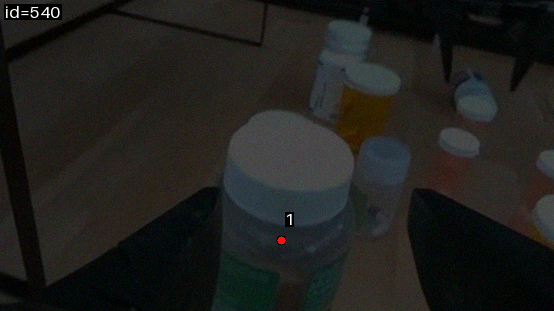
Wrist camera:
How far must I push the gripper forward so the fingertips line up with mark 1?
62 millimetres
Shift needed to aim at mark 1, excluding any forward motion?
6 millimetres to the left, then 45 millimetres down
